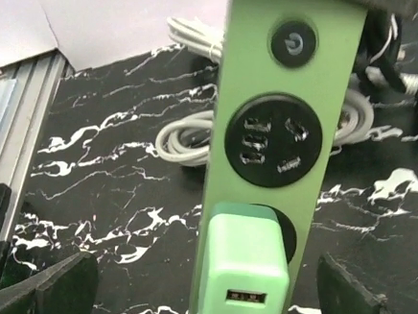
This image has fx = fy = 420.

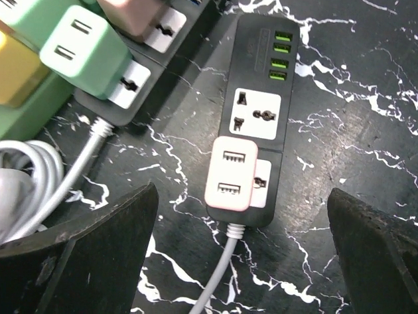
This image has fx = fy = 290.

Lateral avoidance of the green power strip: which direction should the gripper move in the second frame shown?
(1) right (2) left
1
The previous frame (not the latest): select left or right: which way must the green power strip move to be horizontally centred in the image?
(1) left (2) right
1
